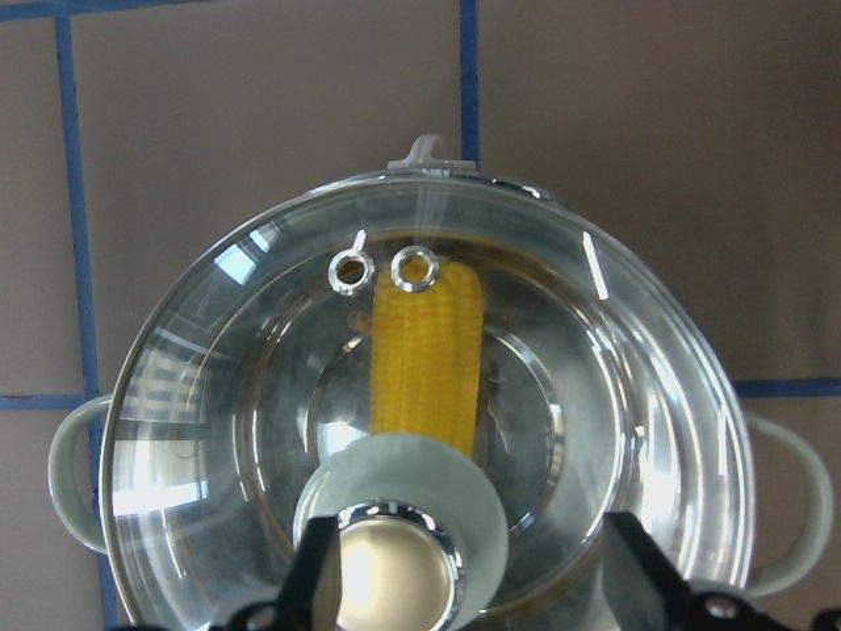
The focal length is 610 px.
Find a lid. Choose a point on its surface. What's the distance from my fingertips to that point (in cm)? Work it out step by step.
Where the fingertips would meet: at (469, 539), depth: about 16.0 cm
Lid: at (606, 408), depth: about 27.4 cm
Forward = object depth - fingertip depth = 27.4 - 16.0 = 11.4 cm
Right of the fingertips: about 6.9 cm
Down from the fingertips: about -1.6 cm
Straight-line distance = sqrt(forward^2 + right^2 + down^2) = sqrt(11.4^2 + 6.9^2 + (-1.6)^2) = 13.4 cm
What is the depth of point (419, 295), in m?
0.267
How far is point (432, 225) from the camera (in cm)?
25.5
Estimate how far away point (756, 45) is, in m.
0.346
